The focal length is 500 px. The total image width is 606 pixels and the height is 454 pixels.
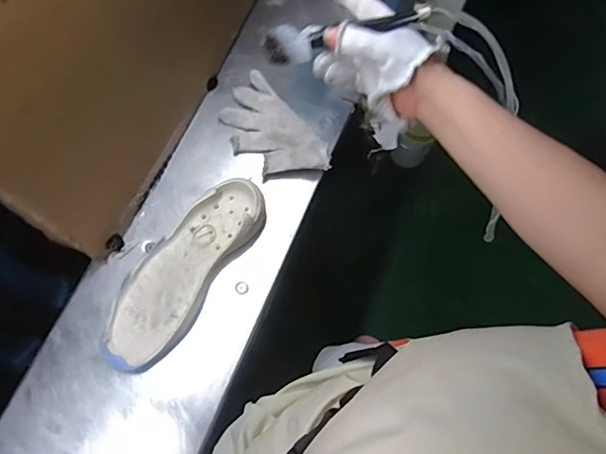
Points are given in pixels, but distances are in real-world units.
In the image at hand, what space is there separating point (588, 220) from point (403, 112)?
19.0cm

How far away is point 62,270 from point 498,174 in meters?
0.581

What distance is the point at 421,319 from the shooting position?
5.020 feet

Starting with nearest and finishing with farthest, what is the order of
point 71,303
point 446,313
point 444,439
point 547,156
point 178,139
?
1. point 444,439
2. point 547,156
3. point 71,303
4. point 178,139
5. point 446,313

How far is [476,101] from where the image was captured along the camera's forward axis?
42.9cm

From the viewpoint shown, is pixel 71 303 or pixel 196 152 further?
pixel 196 152

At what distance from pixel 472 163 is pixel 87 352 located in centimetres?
51.3

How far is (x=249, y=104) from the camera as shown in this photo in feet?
2.475

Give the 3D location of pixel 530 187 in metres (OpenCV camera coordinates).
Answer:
(0.184, -0.032, 0.400)

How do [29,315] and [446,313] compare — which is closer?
[29,315]

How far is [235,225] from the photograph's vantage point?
68.0cm

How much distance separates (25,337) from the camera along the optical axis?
0.688 metres

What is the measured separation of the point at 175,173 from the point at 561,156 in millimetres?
510

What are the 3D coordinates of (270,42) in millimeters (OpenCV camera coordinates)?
(-31, -176, 473)

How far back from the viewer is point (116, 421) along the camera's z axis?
608 mm

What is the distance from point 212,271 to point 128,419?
20.7 cm

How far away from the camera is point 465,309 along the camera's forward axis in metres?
1.513

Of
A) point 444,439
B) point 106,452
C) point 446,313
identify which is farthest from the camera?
point 446,313

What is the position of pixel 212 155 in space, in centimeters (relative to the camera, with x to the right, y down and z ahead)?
(-13.5, -10.7, 73.7)

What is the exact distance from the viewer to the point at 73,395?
2.010 feet

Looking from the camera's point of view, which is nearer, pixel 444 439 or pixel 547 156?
pixel 444 439

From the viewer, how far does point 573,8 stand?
1912mm

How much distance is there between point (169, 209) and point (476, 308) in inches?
43.47
